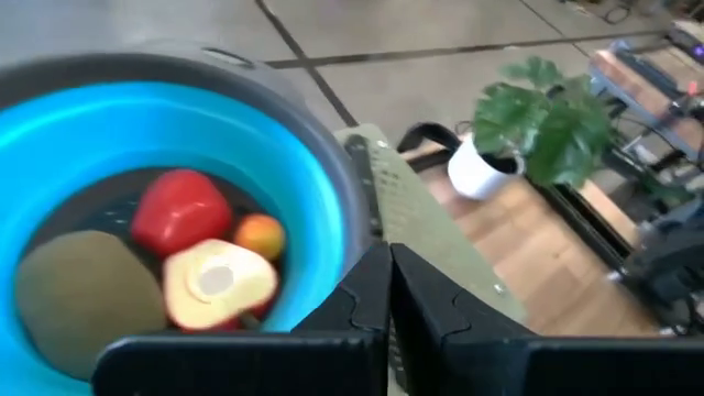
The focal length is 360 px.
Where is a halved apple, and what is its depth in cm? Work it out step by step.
Location: (221, 279)
Edges: (166, 305), (265, 260)
Apparent span = √((265 - 166)² + (305 - 260)²) = 109 px
Real span ≈ 5.4 cm
Depth = focal length × real span / apparent span = 360 × 5.4 / 109 = 17.8 cm
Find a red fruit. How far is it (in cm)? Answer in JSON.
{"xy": [184, 212], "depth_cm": 21.6}
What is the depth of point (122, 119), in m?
0.209
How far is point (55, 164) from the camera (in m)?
0.191
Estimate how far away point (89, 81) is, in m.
0.189
